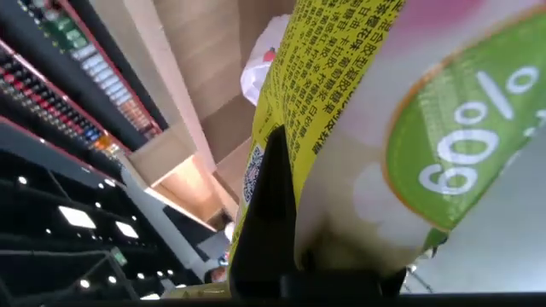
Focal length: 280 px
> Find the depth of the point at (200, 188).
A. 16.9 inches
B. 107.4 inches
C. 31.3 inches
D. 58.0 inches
D
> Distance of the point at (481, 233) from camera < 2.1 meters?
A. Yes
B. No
A
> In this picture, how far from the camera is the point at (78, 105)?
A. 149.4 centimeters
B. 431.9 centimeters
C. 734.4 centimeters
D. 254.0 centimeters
D
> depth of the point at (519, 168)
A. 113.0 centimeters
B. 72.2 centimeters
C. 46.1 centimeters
A
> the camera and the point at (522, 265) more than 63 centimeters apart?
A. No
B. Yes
B
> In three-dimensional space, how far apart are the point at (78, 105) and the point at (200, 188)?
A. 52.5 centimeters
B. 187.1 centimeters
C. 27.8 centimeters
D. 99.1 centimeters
B
